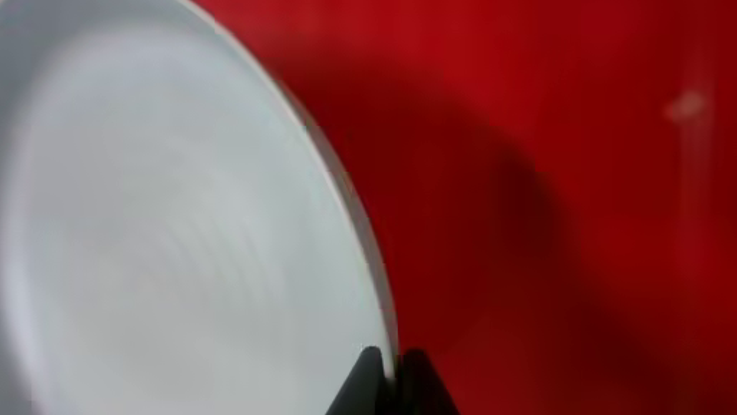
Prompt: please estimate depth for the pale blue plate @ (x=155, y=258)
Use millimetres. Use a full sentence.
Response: The camera sees the pale blue plate @ (x=155, y=258) at a depth of 150 mm.

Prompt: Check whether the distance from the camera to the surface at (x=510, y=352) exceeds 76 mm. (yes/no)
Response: Yes

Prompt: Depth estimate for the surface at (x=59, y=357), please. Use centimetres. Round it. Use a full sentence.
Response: The distance from the camera to the surface at (x=59, y=357) is 17 cm.

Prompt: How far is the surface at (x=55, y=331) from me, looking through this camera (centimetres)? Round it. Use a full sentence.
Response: The surface at (x=55, y=331) appears at a camera distance of 17 cm.

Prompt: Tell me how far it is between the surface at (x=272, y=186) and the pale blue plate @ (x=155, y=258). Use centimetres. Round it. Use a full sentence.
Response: A straight line from the surface at (x=272, y=186) to the pale blue plate @ (x=155, y=258) would be 5 cm long.

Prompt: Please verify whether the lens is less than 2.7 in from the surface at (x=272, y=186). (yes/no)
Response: No

